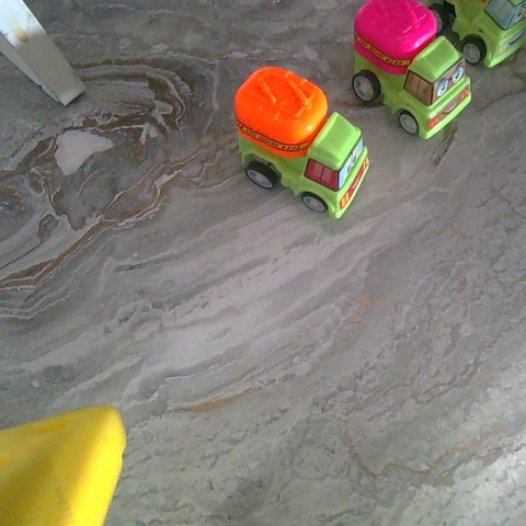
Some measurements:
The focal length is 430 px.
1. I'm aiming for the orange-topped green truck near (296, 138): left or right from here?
left
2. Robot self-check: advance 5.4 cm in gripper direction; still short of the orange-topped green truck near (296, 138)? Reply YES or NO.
YES
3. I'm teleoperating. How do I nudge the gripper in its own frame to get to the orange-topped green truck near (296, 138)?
left by 1.3 cm; up by 4.8 cm; forward by 7.5 cm
